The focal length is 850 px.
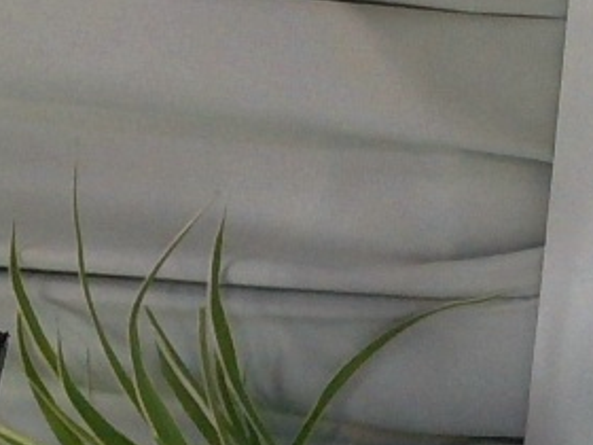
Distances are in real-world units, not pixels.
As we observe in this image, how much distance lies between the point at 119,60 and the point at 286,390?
0.24 m

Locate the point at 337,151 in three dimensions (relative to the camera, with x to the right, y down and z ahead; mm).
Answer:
(26, -46, 547)

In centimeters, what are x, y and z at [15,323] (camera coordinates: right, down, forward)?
(-18.0, 6.4, 53.9)

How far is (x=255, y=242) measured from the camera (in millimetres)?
550

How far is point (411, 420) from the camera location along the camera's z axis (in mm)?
580

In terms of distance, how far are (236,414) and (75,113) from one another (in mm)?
208

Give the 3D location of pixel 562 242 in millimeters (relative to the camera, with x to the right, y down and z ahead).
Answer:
(167, 12, 546)

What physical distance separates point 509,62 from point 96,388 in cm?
33.6

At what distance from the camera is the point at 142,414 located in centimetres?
49.0

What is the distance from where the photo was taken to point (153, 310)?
0.54 meters

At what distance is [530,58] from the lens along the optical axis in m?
0.55

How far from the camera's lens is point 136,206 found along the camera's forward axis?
1.767ft

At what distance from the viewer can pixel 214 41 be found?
0.51 meters

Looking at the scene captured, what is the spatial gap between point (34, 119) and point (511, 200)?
0.31 metres

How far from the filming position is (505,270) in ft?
1.88

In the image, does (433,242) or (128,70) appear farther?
(433,242)

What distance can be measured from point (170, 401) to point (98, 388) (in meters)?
0.05

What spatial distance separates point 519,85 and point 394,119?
87mm

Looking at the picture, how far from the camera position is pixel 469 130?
551mm
